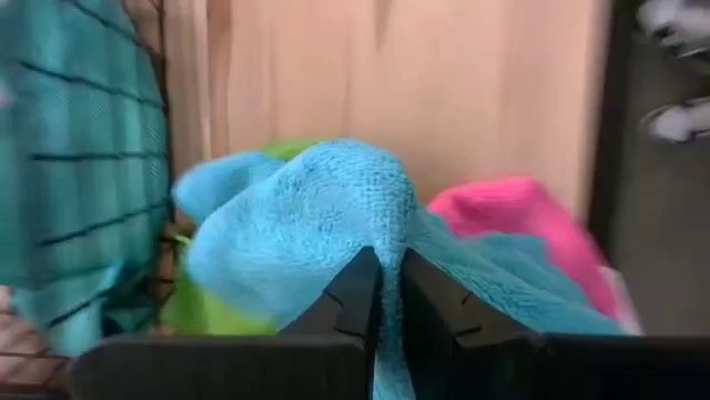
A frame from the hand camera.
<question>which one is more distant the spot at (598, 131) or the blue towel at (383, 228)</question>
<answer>the spot at (598, 131)</answer>
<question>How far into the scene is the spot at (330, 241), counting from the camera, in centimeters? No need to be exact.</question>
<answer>around 11cm</answer>
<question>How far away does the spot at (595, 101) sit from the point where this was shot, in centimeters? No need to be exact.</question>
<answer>around 21cm</answer>
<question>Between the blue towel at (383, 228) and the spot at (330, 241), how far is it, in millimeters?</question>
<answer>around 20mm</answer>
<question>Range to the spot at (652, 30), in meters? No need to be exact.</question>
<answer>around 0.21m</answer>
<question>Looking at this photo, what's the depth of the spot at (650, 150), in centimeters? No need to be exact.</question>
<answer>around 22cm</answer>
